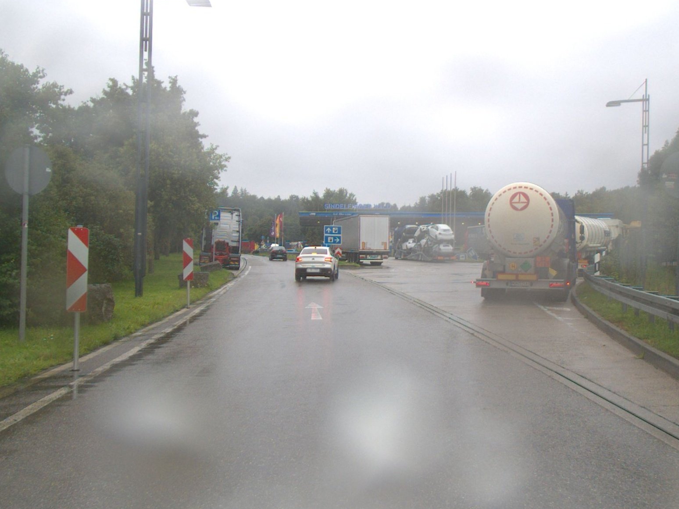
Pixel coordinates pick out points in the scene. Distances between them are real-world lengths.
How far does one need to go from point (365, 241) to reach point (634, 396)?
4982 cm

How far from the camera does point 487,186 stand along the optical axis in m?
19.9

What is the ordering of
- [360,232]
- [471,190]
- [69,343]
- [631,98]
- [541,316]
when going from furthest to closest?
[360,232], [631,98], [471,190], [541,316], [69,343]

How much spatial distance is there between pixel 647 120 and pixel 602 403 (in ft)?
99.3

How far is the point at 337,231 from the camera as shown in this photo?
6010cm

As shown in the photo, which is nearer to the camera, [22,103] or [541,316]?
[22,103]

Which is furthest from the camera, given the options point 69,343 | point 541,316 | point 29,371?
point 541,316

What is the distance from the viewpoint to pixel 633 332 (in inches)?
444

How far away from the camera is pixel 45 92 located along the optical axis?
13.8 metres

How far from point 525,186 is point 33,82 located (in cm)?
1261

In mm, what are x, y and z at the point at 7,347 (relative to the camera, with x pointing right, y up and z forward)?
(-4795, -1286, 10473)

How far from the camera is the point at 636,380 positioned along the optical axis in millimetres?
8067

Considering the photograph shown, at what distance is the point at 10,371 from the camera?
27.4ft

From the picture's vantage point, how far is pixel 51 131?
1422cm

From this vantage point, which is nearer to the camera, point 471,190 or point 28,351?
point 28,351

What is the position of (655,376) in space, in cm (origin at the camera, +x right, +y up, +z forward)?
(380, -140, 837)

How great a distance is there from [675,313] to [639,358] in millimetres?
902

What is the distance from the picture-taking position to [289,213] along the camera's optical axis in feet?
196

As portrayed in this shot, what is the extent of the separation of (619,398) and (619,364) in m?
2.23

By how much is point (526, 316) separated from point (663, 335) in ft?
17.5

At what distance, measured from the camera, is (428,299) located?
20949 millimetres

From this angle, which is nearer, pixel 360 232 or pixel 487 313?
pixel 487 313

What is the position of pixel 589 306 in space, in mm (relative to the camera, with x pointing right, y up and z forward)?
(6557, -1294, 18306)
